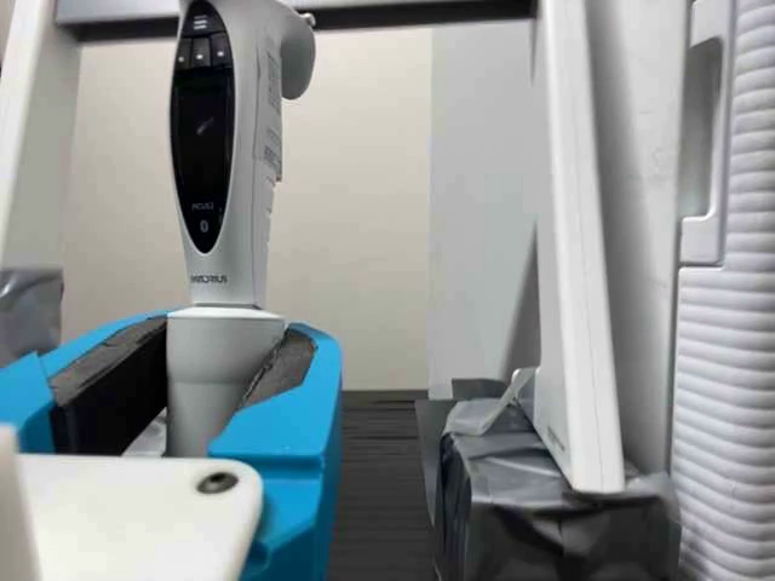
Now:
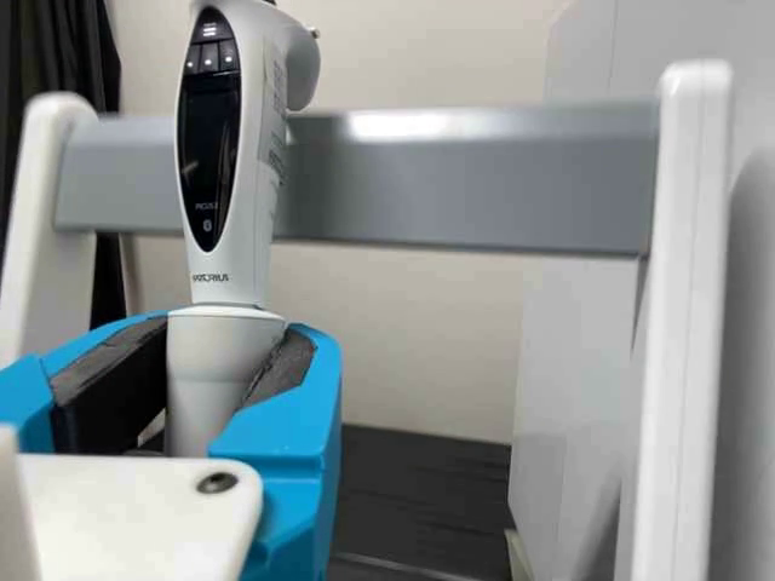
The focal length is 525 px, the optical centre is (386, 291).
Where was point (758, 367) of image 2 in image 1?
[610, 84]
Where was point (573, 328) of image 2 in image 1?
[477, 192]
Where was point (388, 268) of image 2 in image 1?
[293, 254]
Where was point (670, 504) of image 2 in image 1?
[569, 130]
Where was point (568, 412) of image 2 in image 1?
[479, 260]
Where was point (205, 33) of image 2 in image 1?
moved
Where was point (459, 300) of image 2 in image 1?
[362, 280]
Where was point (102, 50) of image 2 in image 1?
out of view
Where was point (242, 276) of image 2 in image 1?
moved
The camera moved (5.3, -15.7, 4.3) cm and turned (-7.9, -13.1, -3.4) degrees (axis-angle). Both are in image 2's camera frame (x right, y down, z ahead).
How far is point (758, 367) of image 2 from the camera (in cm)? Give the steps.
Same point in image 1: (610, 84)
Lens distortion: small
With the camera's turn undone = (610, 84) rotated by (7.9, 13.1, 3.4) degrees = (813, -24)
Shift in y = -24 - 367 = -391 px
Pixels from centre = -24 - 291 = -315 px
Depth = (focal length * move down - pixels from centre * move ahead) / shift = (525 * (-15.7) - (-315) * 4.3) / (-391) = (-8242.5 - (-1354.5)) / (-391) = -6888 / (-391) = 17.6 cm
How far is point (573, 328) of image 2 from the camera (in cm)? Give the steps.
Same point in image 1: (477, 192)
Lens distortion: small
With the camera's turn undone = (477, 192) rotated by (7.9, 13.1, 3.4) degrees = (623, 114)
Shift in y = 114 - 328 = -214 px
Pixels from centre = 114 - 291 = -177 px
Depth = (focal length * move down - pixels from centre * move ahead) / shift = (525 * (-15.7) - (-177) * 4.3) / (-214) = (-8242.5 - (-761.1)) / (-214) = -7481.4 / (-214) = 35.0 cm
